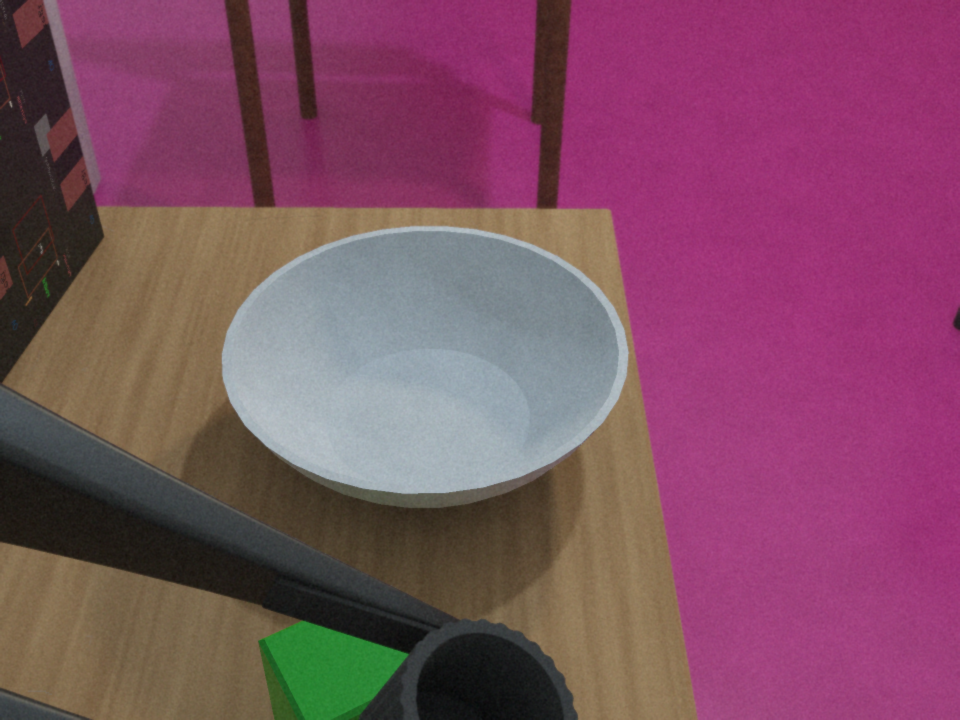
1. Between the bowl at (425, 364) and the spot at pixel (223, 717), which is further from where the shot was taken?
the bowl at (425, 364)
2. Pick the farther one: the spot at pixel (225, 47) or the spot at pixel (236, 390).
the spot at pixel (225, 47)
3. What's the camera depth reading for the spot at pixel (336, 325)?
about 40.5 cm
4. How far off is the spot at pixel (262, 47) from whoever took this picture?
about 201.8 cm
